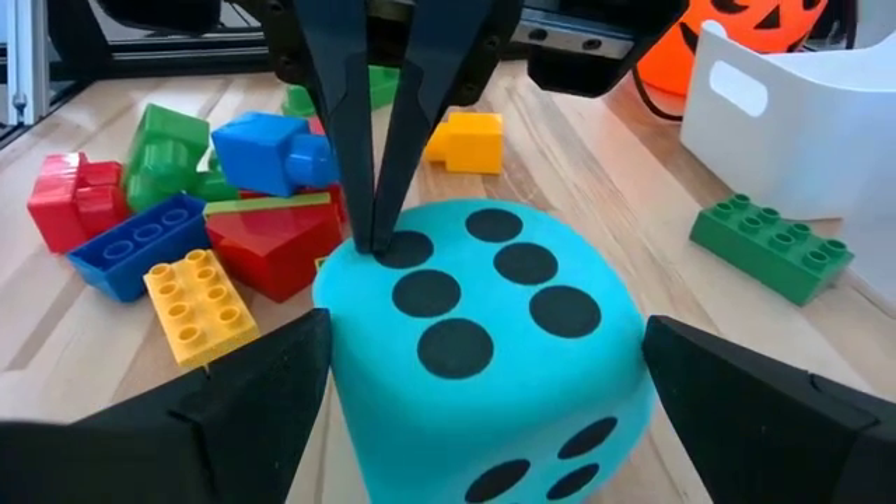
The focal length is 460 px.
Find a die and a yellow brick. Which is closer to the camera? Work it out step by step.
Die: at (496, 385), depth ≈ 9.5 cm
Yellow brick: at (210, 326), depth ≈ 18.7 cm
Comparison: 9.5 < 18.7
Closer to the camera: die
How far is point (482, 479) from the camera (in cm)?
10.0
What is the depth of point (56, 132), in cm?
37.4
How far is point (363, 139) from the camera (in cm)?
12.1
